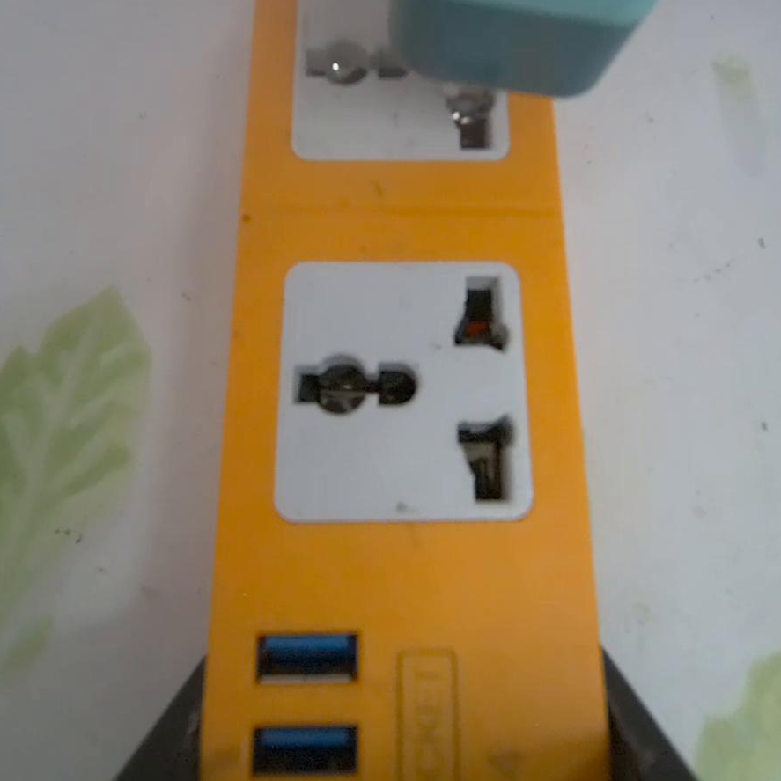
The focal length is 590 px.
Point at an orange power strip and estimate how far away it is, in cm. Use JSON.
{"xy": [406, 753], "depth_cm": 7.1}
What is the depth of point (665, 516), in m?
0.111
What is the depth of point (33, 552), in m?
0.100
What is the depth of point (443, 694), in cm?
7.3
